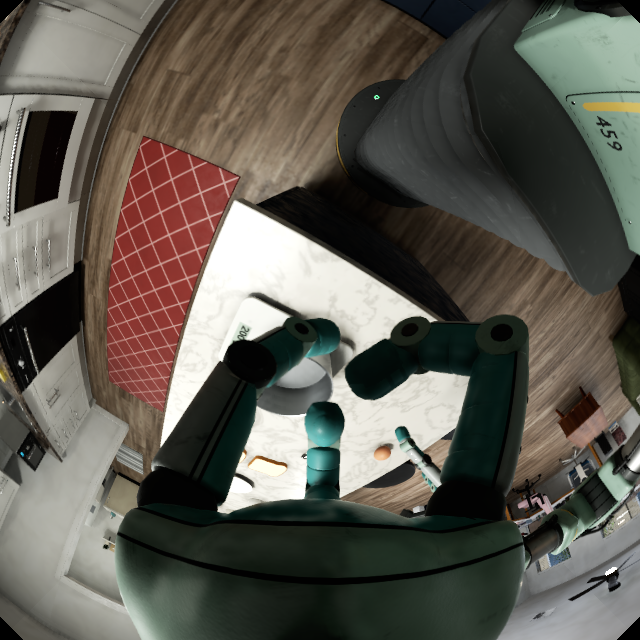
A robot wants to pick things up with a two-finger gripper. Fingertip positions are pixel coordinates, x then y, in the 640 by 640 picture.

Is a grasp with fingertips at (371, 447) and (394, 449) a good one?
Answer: Yes

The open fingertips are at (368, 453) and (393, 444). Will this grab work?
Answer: Yes

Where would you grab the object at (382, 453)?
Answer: [[366, 452], [396, 446]]

